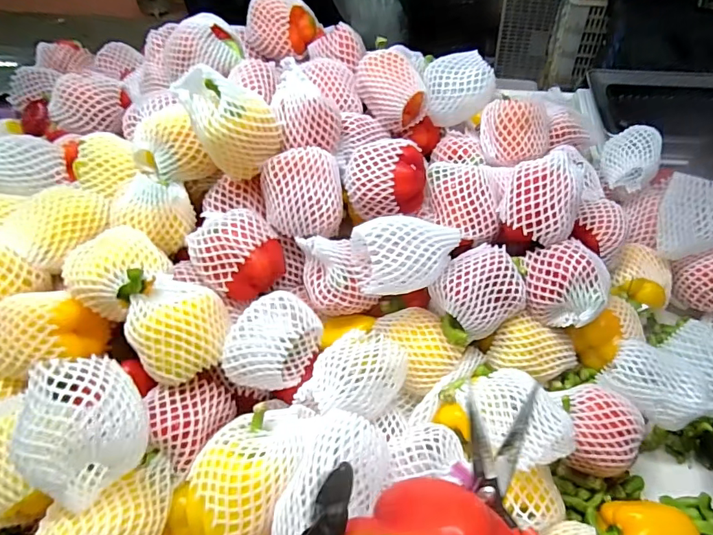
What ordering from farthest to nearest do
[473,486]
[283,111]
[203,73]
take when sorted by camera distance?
[283,111] > [203,73] > [473,486]

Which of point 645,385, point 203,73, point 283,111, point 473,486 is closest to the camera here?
point 473,486

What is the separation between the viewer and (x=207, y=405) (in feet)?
1.676

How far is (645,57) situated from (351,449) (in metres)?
1.523

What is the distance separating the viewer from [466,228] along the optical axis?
57.9 centimetres

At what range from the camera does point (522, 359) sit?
1.750ft

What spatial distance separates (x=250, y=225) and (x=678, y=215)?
21.37 inches

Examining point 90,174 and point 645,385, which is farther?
point 90,174

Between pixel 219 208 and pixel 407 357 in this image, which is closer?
pixel 407 357

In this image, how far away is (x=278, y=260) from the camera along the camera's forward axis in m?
0.592

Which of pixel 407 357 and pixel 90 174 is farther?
pixel 90 174

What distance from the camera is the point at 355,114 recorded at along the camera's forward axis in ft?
2.162

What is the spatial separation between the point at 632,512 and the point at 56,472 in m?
0.522

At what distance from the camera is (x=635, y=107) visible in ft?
2.611

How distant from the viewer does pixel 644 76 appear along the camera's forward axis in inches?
32.73

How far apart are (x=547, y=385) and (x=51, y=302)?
1.853 ft

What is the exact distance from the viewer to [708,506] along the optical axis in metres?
0.450

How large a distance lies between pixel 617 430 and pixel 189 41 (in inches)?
28.91

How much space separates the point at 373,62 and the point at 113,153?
1.204 feet

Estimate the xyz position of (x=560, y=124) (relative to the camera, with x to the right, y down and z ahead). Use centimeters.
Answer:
(30.9, -21.4, 66.9)

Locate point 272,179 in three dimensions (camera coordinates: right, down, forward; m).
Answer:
(-0.099, -0.107, 0.578)

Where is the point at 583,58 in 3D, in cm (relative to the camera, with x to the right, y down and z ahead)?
(85.4, -77.8, 165.8)

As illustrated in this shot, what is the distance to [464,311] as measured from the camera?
51.3 cm
